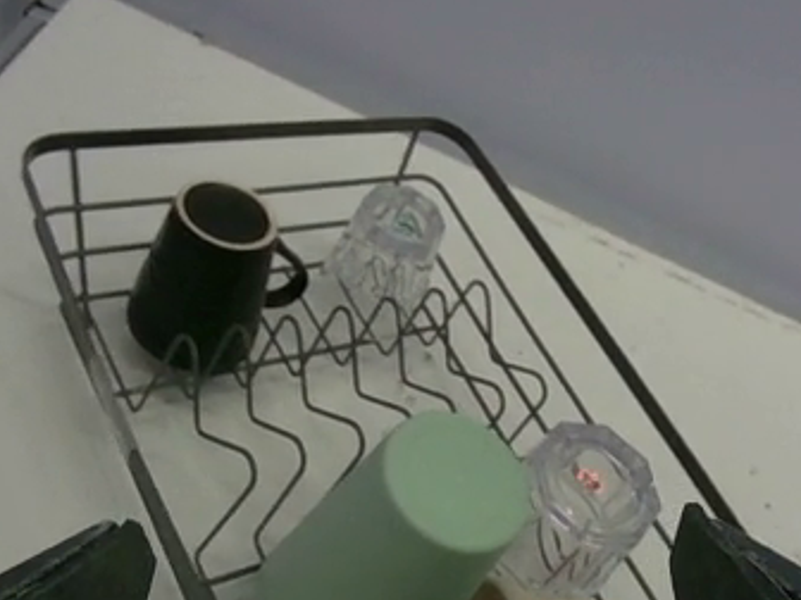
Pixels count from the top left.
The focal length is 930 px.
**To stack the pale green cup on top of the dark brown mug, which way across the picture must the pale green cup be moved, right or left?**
left

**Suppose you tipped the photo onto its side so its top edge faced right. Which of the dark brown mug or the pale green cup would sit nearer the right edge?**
the dark brown mug

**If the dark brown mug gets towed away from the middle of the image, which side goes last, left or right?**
right

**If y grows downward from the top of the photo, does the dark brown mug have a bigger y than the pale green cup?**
no

